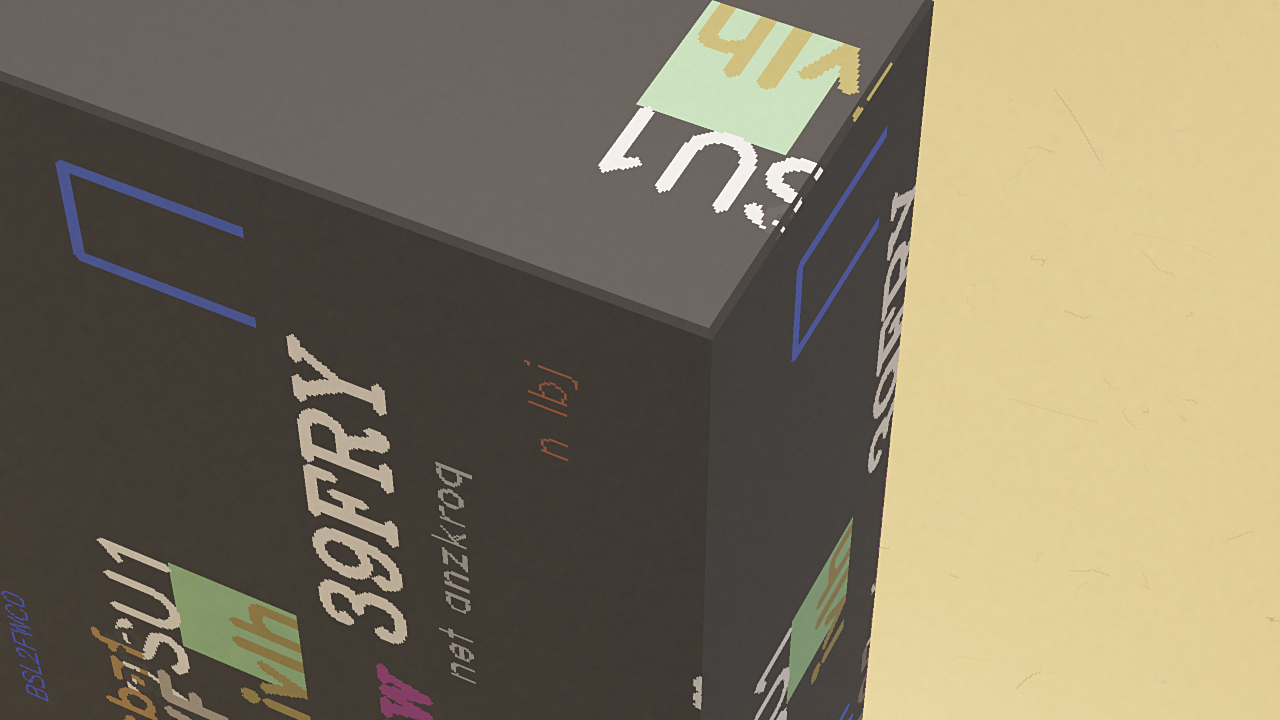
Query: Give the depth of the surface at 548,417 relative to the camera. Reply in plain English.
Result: Close to 13.6 in.
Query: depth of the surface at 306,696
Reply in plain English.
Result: Approximately 16.4 in.
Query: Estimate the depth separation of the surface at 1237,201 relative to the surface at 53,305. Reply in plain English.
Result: Estimated 10.4 in.
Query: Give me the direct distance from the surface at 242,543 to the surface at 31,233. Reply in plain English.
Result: About 2.1 in apart.
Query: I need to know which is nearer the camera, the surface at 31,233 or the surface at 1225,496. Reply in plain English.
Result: The surface at 31,233 is nearer the lens.
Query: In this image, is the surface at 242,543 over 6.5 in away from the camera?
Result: yep
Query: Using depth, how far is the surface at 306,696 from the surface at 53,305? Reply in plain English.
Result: Roughly 2.9 in in a straight line.
